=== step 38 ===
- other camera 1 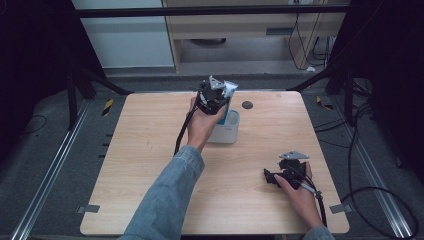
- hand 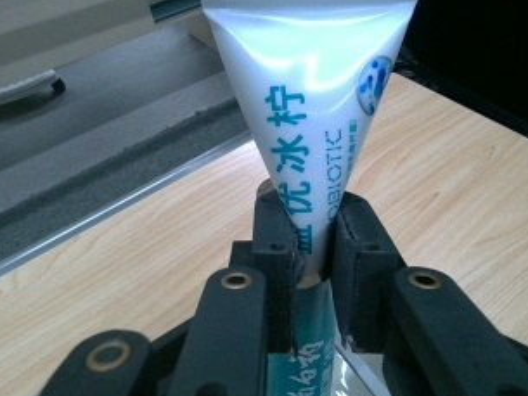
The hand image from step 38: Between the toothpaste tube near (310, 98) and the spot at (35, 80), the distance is 178 cm.
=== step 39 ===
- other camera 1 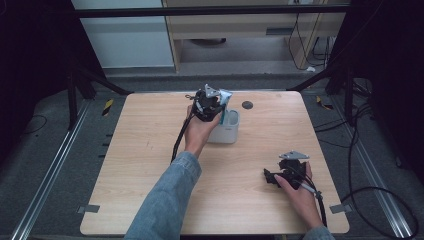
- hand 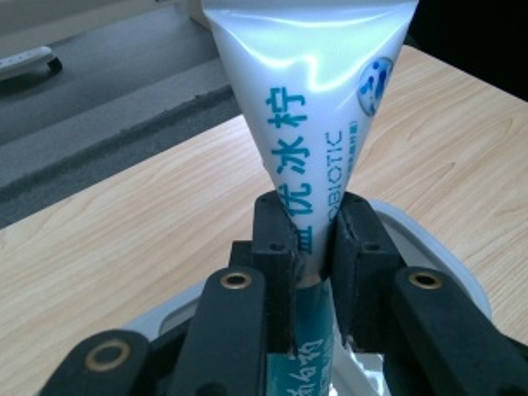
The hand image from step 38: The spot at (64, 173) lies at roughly 131 cm from the camera.
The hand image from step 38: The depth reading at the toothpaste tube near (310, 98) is 7 cm.
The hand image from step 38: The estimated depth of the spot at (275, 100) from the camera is 7 cm.
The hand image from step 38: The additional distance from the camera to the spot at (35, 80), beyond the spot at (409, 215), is 119 cm.
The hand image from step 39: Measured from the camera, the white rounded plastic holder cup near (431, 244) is 15 cm away.
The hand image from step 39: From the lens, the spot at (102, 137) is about 132 cm away.
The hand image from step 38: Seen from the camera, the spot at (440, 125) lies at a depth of 42 cm.
